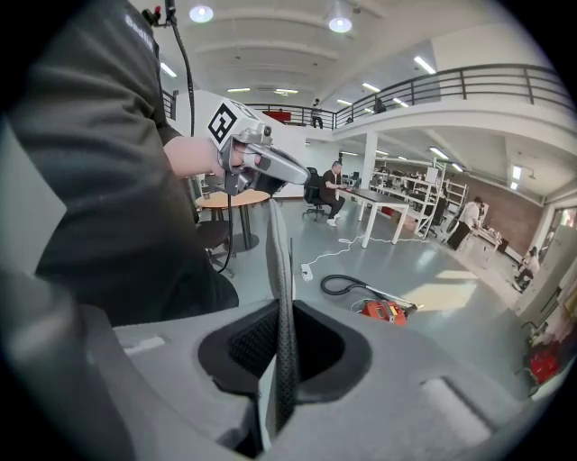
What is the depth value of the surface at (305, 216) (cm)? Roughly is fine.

Depth: 317 centimeters.

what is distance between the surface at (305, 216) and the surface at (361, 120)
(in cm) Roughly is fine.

The distance is about 358 centimeters.

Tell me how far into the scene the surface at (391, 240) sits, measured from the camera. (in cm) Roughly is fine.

Around 220 centimeters.

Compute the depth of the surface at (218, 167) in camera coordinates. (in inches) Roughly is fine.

That's 9 inches.

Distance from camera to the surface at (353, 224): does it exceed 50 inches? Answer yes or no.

Yes.

